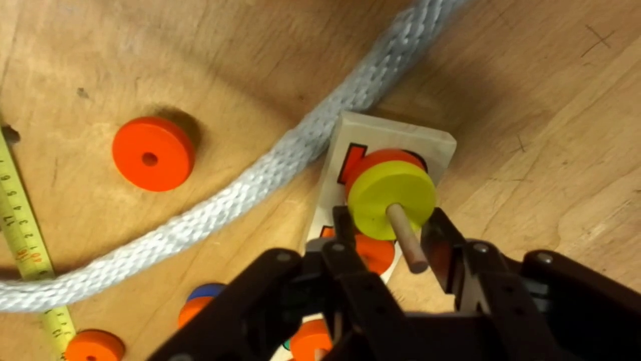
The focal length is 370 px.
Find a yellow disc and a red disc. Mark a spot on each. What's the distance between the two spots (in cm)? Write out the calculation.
Yellow disc: at (394, 182), depth ~ 14.8 cm
Red disc: at (152, 148), depth ~ 16.8 cm
Difference in the image plane ~ 10.8 cm
Depth difference = 16.8 - 14.8 = 2.0 cm
Total distance = sqrt(difference in the image plane**2 + depth difference**2) = sqrt(10.8**2 + 2.0**2) = 11.0 cm
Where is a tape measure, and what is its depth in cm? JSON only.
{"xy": [18, 224], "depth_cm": 20.6}
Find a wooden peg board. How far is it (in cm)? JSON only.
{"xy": [366, 133], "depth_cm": 16.0}
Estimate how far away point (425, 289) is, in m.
0.244
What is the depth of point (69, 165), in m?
0.195
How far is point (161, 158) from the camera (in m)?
0.170
